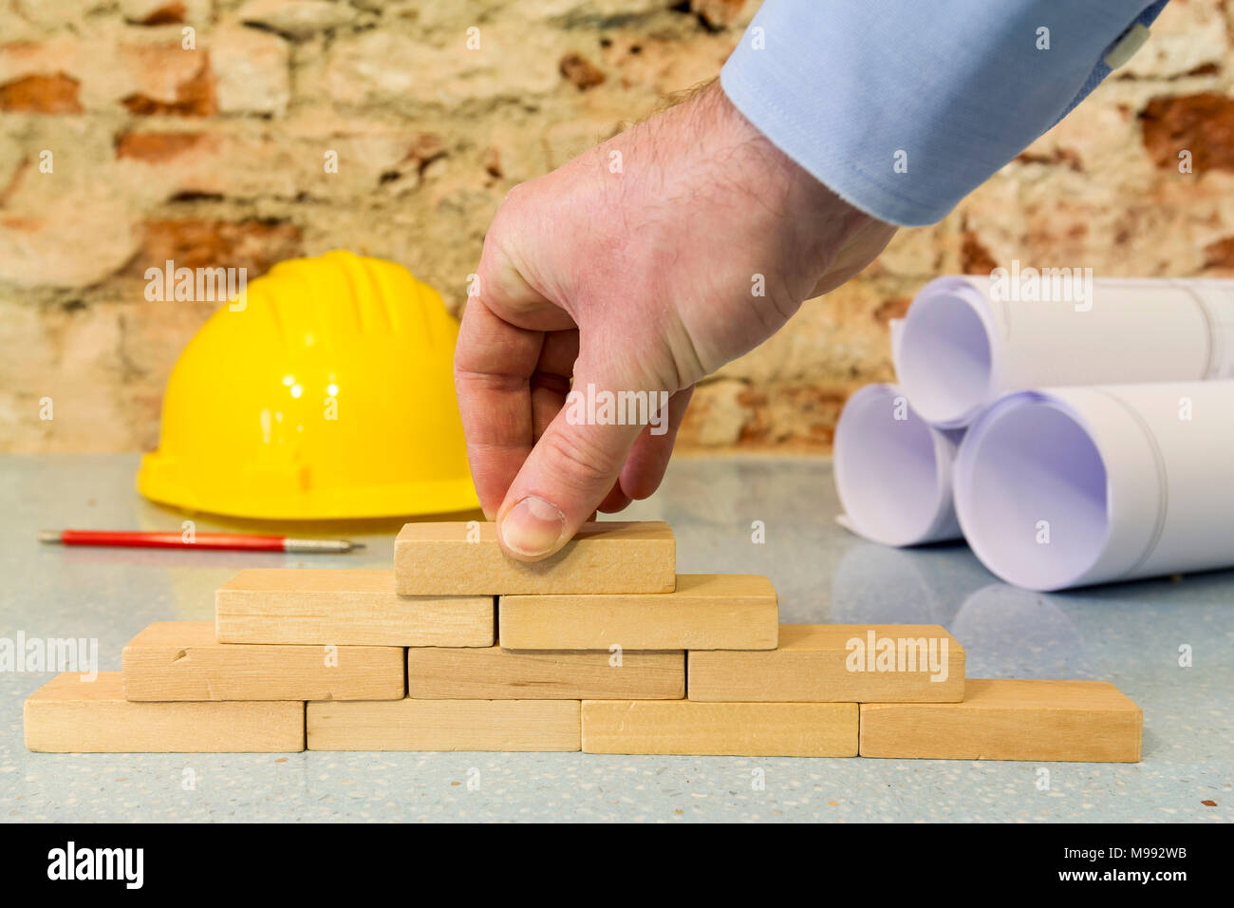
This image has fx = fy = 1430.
depth of the surface at 249,614 ... 43.3cm
true distance the surface at 496,108 to the rolled blueprint @ 893,469 ... 36.7cm
the top wooden block @ 551,575 z-depth ... 43.3cm
measured depth of the red pen ... 61.5cm
the rolled blueprint @ 893,469 depth estimate ... 68.4cm
the wooden block @ 153,722 depth value ... 43.4cm
distance from camera to the surface at 496,108 ... 89.0cm
